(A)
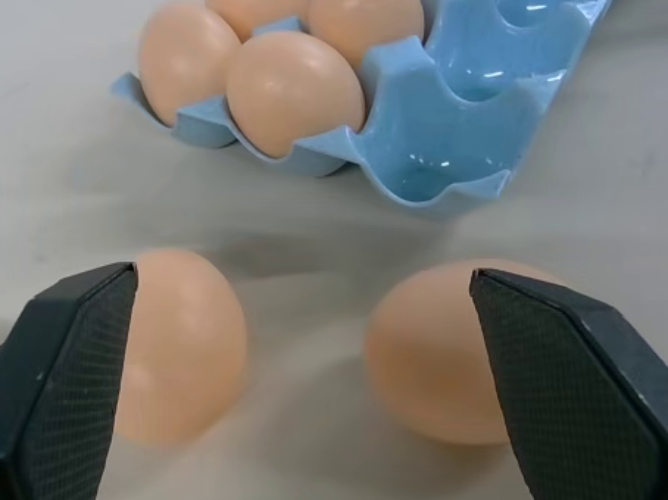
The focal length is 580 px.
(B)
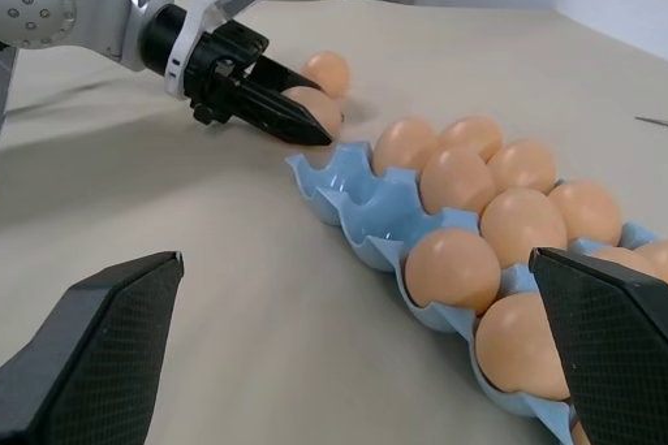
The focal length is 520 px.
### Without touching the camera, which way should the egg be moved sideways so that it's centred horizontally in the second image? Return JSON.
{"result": "left"}

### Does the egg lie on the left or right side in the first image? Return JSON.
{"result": "left"}

